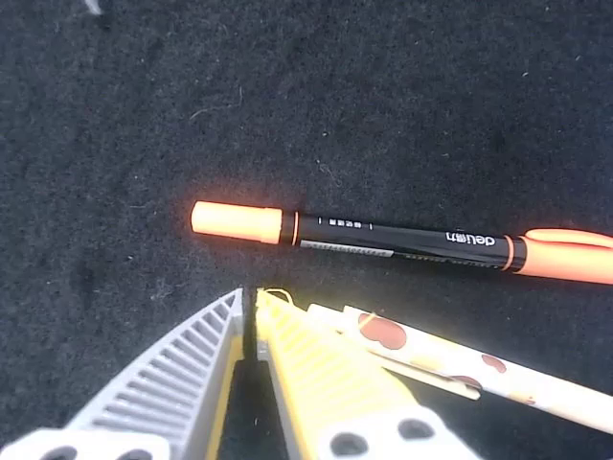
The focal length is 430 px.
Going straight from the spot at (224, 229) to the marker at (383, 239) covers 5.6 centimeters.
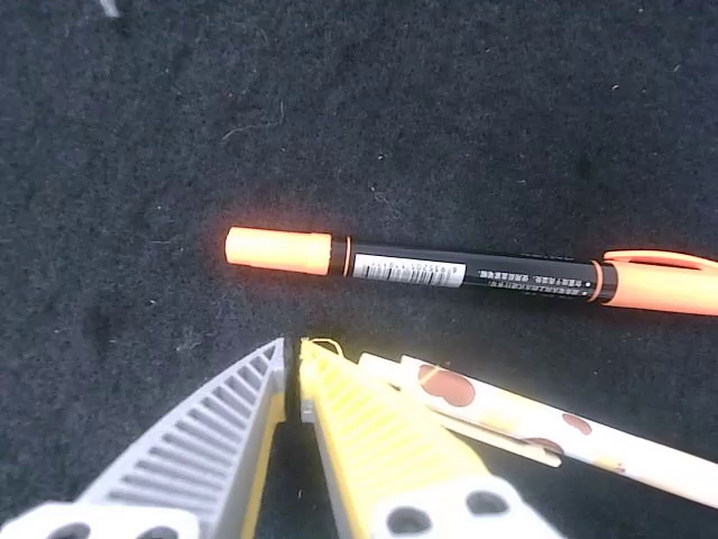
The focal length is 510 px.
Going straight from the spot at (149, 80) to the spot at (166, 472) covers 13.6 centimeters.
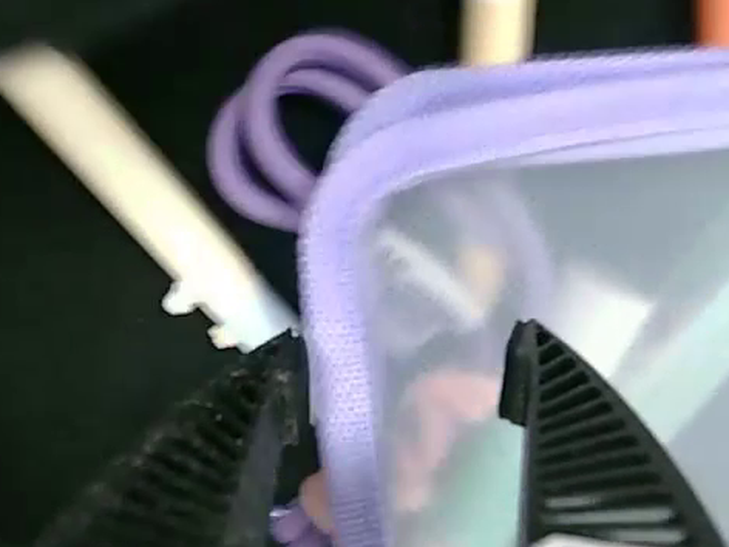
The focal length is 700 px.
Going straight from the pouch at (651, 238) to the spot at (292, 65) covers 8.3 centimeters.
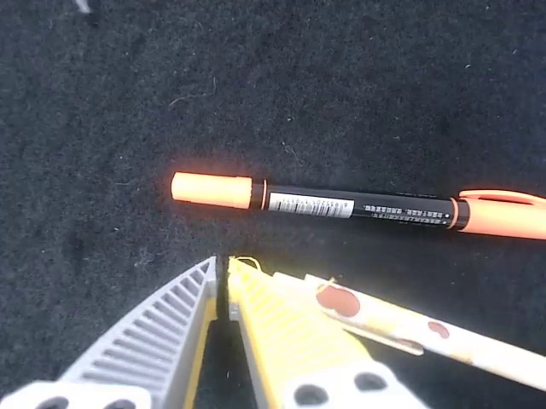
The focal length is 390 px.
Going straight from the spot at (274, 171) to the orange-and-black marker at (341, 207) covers 3.2 centimeters.
